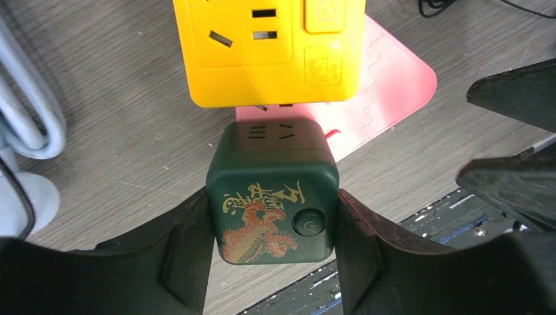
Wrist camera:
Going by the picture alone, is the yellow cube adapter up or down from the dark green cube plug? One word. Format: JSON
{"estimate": "up"}
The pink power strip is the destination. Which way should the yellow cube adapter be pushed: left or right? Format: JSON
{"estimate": "right"}
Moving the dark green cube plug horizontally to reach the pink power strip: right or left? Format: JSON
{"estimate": "right"}
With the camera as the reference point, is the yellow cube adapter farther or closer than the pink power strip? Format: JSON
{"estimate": "closer"}
